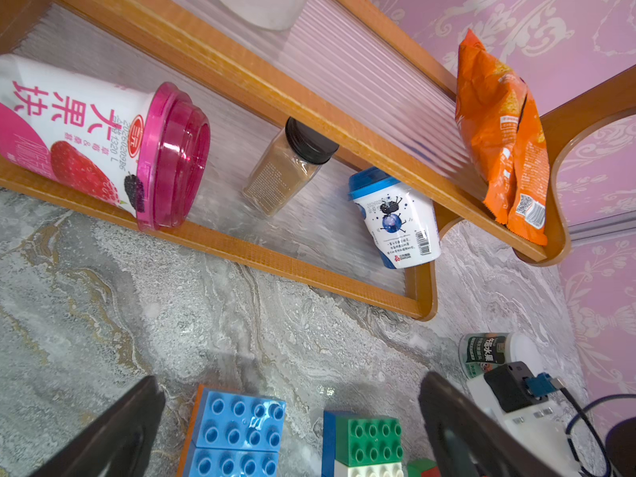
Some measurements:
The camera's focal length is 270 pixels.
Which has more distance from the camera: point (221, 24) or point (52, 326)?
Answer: Point (52, 326)
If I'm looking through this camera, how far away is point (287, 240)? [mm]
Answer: 301mm
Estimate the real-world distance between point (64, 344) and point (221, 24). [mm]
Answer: 221mm
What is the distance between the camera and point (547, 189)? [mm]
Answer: 282mm
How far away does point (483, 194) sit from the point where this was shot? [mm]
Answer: 244mm
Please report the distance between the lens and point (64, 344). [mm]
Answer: 174mm
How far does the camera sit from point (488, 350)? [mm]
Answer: 385mm
